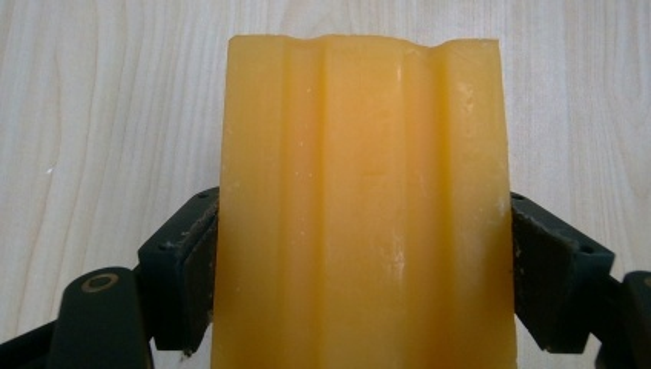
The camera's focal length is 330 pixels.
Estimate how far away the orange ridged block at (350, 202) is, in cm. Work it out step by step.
Actual size: about 6.5 cm
Endpoints: (221, 202), (508, 202)
Apparent size = 508 - 221 = 287 px
Distance = focal length * actual size / apparent size = 330 * 6.5 / 287 = 7.5 cm
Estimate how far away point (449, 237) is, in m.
0.073
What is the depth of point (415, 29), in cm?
17.8
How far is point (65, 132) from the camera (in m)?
0.168
